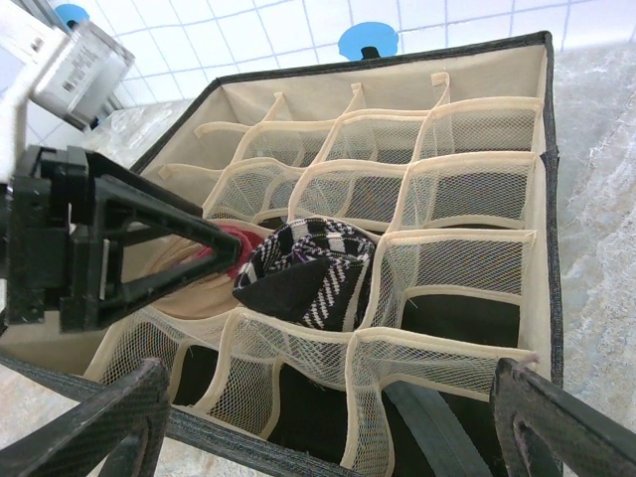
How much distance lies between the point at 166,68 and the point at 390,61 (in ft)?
1.708

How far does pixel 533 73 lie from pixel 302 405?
30.6 centimetres

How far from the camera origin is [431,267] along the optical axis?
24.2cm

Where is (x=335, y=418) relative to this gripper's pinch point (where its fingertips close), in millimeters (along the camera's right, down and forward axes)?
(7, 79, 149)

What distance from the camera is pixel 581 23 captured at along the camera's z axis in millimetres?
458

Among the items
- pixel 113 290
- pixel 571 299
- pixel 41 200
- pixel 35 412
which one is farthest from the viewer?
pixel 35 412

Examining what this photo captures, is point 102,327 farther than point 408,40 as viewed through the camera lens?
No

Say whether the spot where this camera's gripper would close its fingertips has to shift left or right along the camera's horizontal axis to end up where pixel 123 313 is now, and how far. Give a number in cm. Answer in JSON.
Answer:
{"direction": "left", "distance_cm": 9.3}

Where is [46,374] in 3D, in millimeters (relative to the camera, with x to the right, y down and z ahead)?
(-152, 74, 212)

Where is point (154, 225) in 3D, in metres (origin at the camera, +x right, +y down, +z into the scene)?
(-0.076, -0.006, 0.176)

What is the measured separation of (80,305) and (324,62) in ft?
1.782

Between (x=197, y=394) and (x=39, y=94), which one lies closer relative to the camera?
(x=39, y=94)

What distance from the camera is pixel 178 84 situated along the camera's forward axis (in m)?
0.728

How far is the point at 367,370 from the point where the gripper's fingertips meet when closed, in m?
0.112

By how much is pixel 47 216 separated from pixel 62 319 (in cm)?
4.3

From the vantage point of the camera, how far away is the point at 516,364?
0.279 ft

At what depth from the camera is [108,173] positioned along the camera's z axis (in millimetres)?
231

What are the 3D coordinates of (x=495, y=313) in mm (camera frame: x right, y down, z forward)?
(115, 49, 255)

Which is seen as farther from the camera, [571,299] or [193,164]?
[193,164]

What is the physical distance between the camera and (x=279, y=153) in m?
0.380

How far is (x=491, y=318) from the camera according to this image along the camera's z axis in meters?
0.255

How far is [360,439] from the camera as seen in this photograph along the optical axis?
175 mm

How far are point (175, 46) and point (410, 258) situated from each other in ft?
2.074

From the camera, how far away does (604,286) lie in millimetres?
254

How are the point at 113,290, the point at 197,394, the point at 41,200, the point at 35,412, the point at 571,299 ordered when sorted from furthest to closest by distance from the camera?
the point at 35,412, the point at 197,394, the point at 571,299, the point at 113,290, the point at 41,200

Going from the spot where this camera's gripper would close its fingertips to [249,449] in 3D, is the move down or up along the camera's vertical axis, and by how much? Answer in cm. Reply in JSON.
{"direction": "down", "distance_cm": 5.1}

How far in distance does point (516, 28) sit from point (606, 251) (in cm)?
35.1
